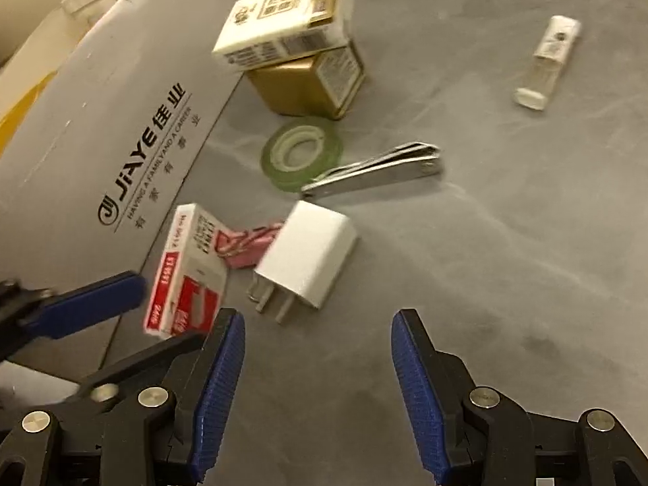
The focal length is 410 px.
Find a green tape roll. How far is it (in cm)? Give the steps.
Location: (302, 150)
Endpoints: (265, 175), (335, 128)
Span in the image = sqrt((335 - 265)^2 + (175 - 128)^2) = 84 px
Actual span ≈ 4.8 cm
Distance from the camera = focal length * actual span / span in the image = 410 * 4.8 / 84 = 23.4 cm
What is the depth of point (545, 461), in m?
0.061
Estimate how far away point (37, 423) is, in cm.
6.2
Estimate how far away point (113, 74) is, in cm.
21.8
